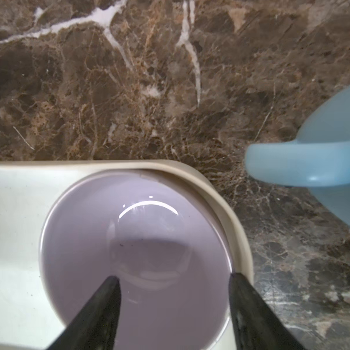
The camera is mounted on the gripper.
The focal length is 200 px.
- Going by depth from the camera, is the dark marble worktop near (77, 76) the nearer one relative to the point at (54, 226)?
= nope
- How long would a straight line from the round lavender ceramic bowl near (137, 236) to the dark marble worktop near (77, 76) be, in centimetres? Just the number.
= 13.5
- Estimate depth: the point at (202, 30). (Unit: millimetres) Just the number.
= 146
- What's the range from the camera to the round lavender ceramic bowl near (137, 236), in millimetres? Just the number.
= 148
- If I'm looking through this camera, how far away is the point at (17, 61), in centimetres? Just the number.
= 17.1
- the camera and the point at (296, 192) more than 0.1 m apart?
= yep
